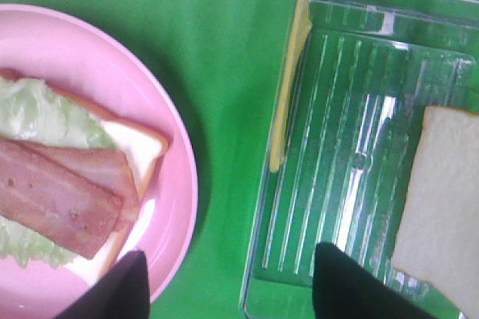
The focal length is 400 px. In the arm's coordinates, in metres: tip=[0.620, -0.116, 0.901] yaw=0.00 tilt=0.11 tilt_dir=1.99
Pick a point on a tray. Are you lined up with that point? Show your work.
Tray: pixel (380, 60)
Spot straight below the gripper: (230, 155)
Offset right in the image ≈ 0.097 m
Offset up in the image ≈ 0.064 m
Image right, in the arm's axes = (cos(yaw), sin(yaw)) = (cos(0.00), sin(0.00)) = (1.000, 0.000)
Image up, in the arm's axes = (-sin(yaw), cos(yaw)) = (0.000, 1.000)
Move = offset right × image right + offset up × image up = 0.097 × (1.000, 0.000) + 0.064 × (0.000, 1.000) = (0.097, 0.064) m
Goal = tip + move = (0.620, -0.116) + (0.097, 0.064) = (0.717, -0.052) m
Length of the move = √(0.097² + 0.064²) = 0.116 m
Lined up (within 0.02 m)? 0.116 ≥ 0.02, so no
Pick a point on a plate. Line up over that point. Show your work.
Plate: pixel (41, 42)
Spot straight below the gripper: (230, 155)
Offset right in the image ≈ -0.119 m
Offset up in the image ≈ 0.071 m
Image right, in the arm's axes = (cos(yaw), sin(yaw)) = (cos(0.00), sin(0.00)) = (1.000, 0.000)
Image up, in the arm's axes = (-sin(yaw), cos(yaw)) = (0.000, 1.000)
Move = offset right × image right + offset up × image up = -0.119 × (1.000, 0.000) + 0.071 × (0.000, 1.000) = (-0.119, 0.071) m
Goal = tip + move = (0.620, -0.116) + (-0.119, 0.071) = (0.501, -0.045) m
Length of the move = √((-0.119)² + 0.071²) = 0.139 m
Lined up to begin with (within 0.02 m)? 0.139 ≥ 0.02, so no
